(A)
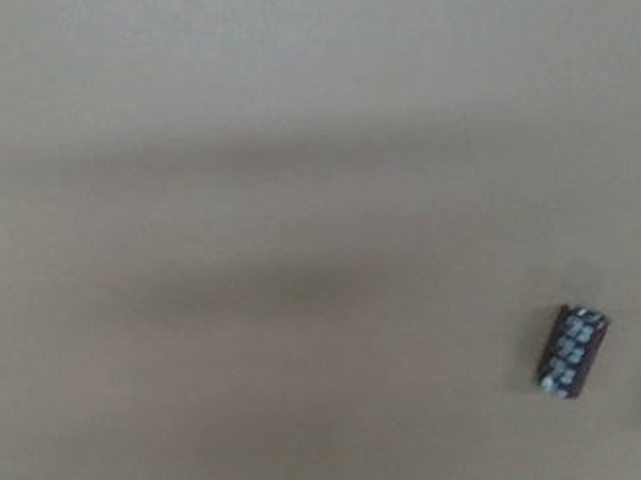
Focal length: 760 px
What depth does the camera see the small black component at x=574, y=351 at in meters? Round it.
0.55 m

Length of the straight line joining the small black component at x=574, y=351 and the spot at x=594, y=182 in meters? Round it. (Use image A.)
0.12 m

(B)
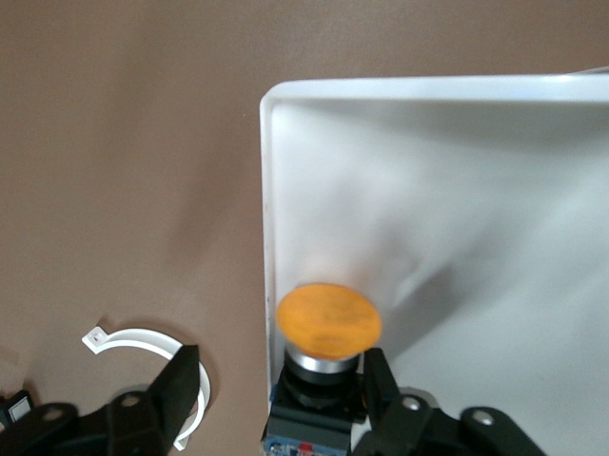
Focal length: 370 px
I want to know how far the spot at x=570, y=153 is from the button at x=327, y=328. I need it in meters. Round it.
0.11 m

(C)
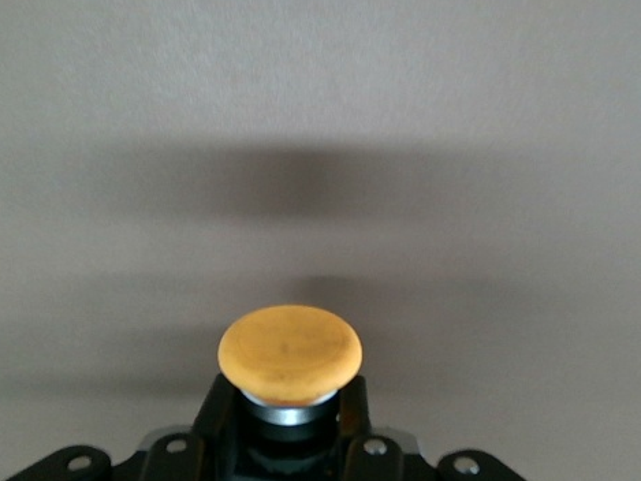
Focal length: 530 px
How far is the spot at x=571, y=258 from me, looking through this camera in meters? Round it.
0.22 m

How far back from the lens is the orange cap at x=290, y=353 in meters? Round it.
0.14 m

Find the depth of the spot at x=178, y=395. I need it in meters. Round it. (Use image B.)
0.13 m

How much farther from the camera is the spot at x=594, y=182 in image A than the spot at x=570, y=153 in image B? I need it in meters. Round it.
0.43 m

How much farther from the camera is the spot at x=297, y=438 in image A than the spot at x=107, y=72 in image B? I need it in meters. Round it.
0.24 m

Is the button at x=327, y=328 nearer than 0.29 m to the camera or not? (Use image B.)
Yes

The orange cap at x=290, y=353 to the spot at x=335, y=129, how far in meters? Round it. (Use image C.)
0.10 m

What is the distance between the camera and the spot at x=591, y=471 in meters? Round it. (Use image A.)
0.61 m

